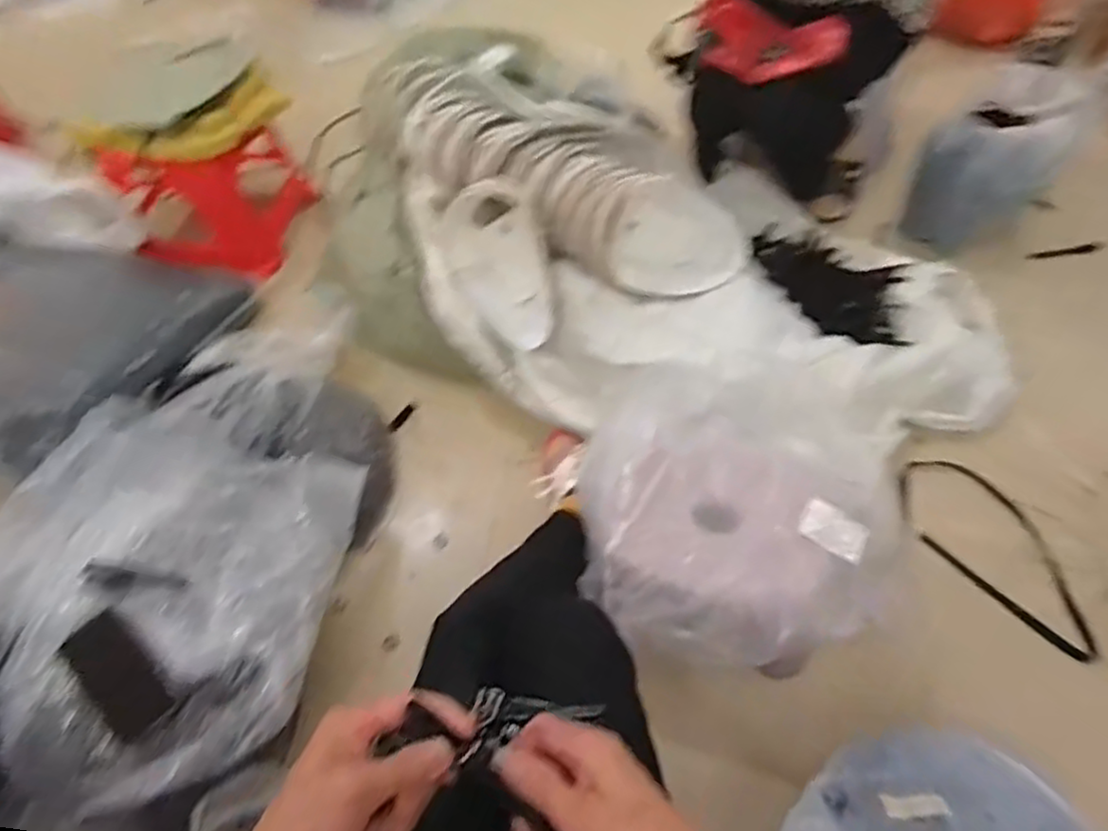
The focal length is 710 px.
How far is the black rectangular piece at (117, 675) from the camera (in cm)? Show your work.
Edges: (83, 625), (154, 725)
Physical size ≈ 13.8 cm
Apparent size = √((154 - 83)² + (725 - 625)²) = 123 px
Depth = focal length · physical size / apparent size = 710 · 13.8 / 123 = 79.7 cm
